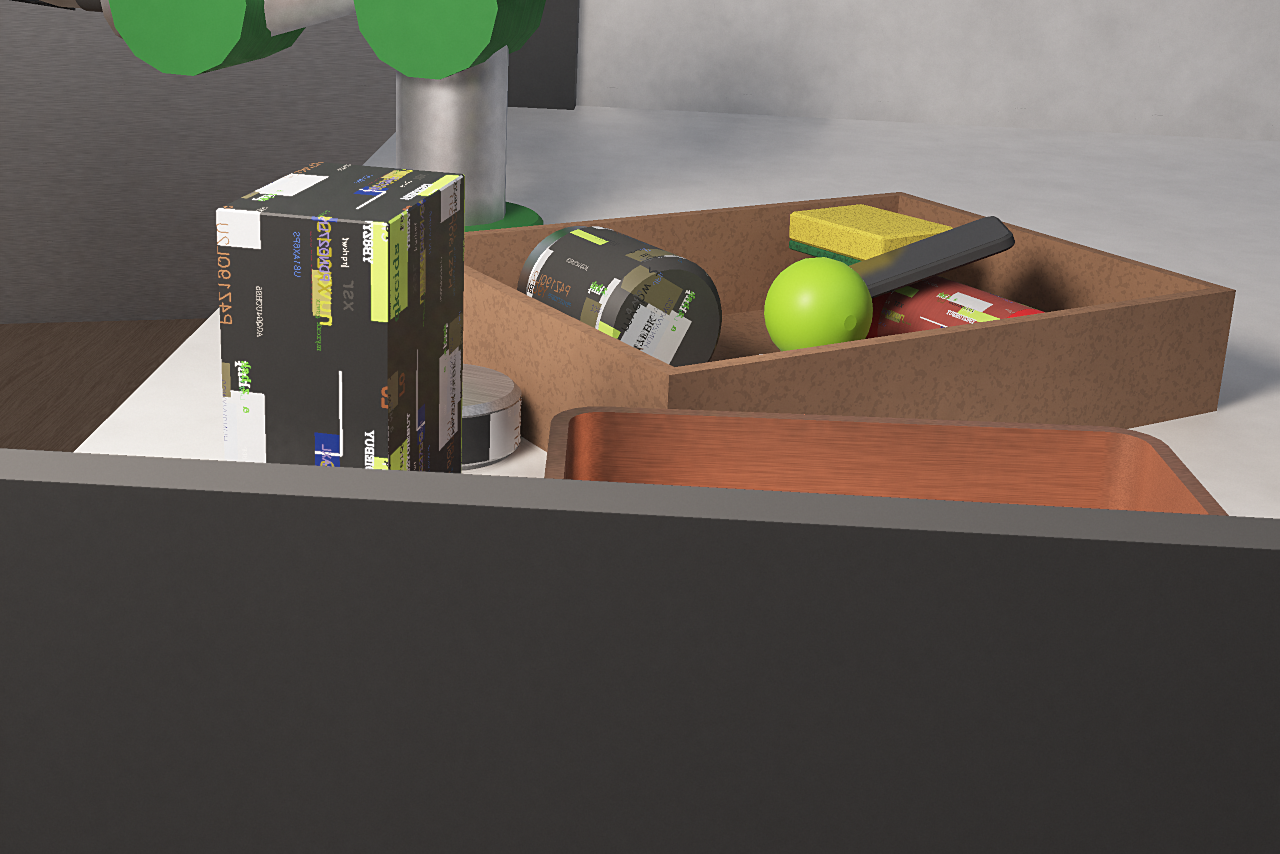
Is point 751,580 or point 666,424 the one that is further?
point 666,424

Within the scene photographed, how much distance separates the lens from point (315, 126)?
4.322 meters

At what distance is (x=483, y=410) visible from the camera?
2.946 ft

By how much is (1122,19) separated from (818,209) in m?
0.980

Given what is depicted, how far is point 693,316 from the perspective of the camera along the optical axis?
100.9 centimetres

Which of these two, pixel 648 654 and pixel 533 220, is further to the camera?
pixel 533 220

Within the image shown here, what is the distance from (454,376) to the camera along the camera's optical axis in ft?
2.394

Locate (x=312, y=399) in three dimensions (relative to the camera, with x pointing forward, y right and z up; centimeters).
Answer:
(64.9, -12.1, 1.0)

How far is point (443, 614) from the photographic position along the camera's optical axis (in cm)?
41.7

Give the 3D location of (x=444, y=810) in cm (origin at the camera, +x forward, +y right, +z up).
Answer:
(43.4, -4.8, -9.5)

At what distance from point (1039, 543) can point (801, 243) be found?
2.574ft

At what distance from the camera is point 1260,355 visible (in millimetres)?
1179

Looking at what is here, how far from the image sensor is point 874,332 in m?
1.077

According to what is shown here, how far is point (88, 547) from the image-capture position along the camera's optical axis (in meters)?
0.415

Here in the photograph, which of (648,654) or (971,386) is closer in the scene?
(648,654)

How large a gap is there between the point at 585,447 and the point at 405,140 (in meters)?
0.548

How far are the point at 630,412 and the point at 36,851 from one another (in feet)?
1.292
